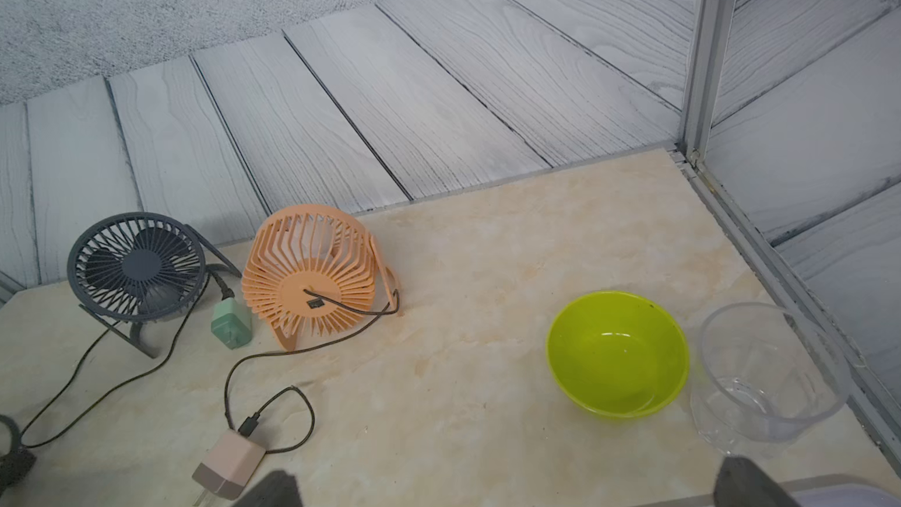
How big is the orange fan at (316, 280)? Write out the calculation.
Actual size ≈ 13.2 cm
Opposite edges: (284, 208), (339, 330)
Size in pixels = √((339 - 284)² + (330 - 208)²) = 134 px
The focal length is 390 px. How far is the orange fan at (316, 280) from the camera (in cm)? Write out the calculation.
Depth = focal length × actual size / size in pixels = 390 × 13.2 / 134 = 38.4 cm
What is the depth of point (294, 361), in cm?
43.7
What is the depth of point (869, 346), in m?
0.352
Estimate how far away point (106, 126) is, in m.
0.519
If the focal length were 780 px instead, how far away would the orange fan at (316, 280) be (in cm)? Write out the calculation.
Depth = focal length × actual size / size in pixels = 780 × 13.2 / 134 = 76.8 cm
